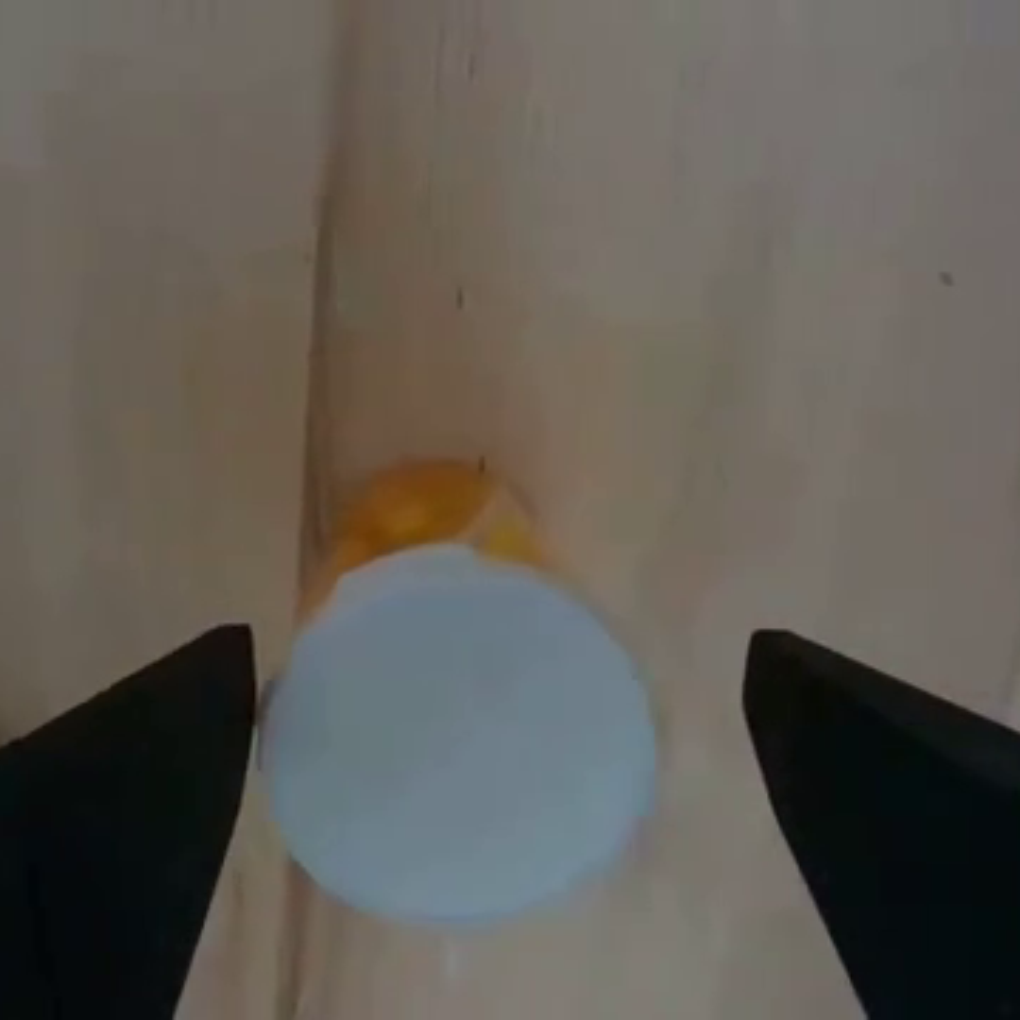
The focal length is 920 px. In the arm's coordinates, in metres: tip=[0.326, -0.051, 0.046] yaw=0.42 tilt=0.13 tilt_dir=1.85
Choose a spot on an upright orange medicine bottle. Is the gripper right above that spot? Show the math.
Upright orange medicine bottle: at (457, 729)
Going straight down, the gripper lands at: (518, 679)
Error right in the picture ≈ -0.008 m
Error up in the picture ≈ -0.001 m
Picture right, in the arm's axes = (cos(yaw), sin(yaw)) = (cos(0.42), sin(0.42)) = (0.913, 0.408)
Picture up, in the arm's axes = (-sin(yaw), cos(yaw)) = (-0.408, 0.913)
Move = error right × picture right + error up × picture up = -0.008 × (0.913, 0.408) + (-0.001) × (-0.408, 0.913) = (-0.007, -0.004) m
New position = tip + move = (0.326, -0.051) + (-0.007, -0.004) = (0.319, -0.055) m
Distance to move = √((-0.007)² + (-0.004)²) = 0.008 m
Lined up (within 0.02 m)? 0.008 < 0.02, so yes
